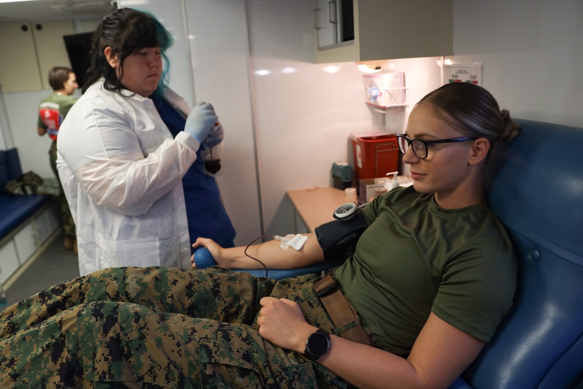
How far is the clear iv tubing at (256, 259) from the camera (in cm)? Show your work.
Opposite edges: (272, 234), (265, 277)
Physical size ≈ 16.3 cm
Size in pixels = √((272 − 265)² + (277 − 234)²) = 44 px
Focal length ≈ 440 px
Distance = focal length × physical size / size in pixels = 440 × 16.3 / 44 = 163.0 cm
